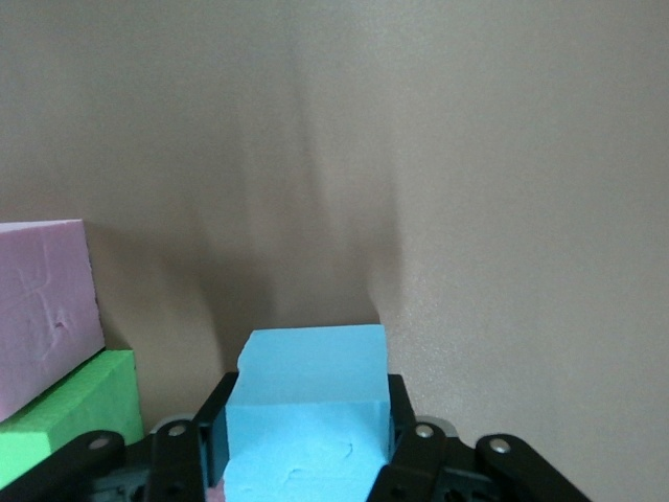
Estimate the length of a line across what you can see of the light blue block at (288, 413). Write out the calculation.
True size: about 5.1 cm
Edge pixels: (226, 413), (389, 413)
Size in the image = 389 - 226 = 163 px
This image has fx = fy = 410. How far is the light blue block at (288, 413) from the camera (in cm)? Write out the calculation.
Distance = focal length * true size / size in the image = 410 * 5.1 / 163 = 12.8 cm
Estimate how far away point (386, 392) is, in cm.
13.0
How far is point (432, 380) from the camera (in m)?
0.19
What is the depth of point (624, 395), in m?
0.19
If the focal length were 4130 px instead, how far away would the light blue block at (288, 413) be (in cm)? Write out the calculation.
Distance = focal length * true size / size in the image = 4130 * 5.1 / 163 = 129.2 cm
